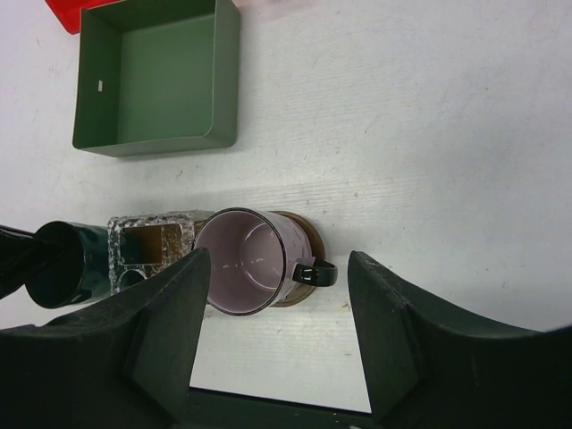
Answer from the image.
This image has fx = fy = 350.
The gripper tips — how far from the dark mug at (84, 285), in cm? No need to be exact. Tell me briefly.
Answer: Approximately 28 cm.
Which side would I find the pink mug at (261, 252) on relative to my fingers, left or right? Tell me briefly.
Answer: For the pink mug at (261, 252), it's left.
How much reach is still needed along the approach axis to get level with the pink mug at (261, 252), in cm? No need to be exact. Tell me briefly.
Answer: 13 cm.
